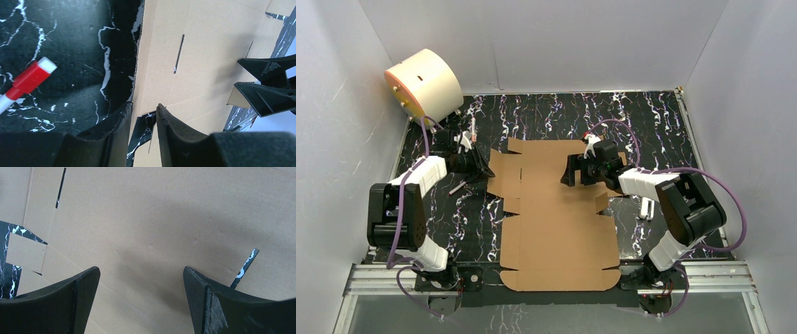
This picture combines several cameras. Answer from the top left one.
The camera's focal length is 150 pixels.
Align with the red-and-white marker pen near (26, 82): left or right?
left
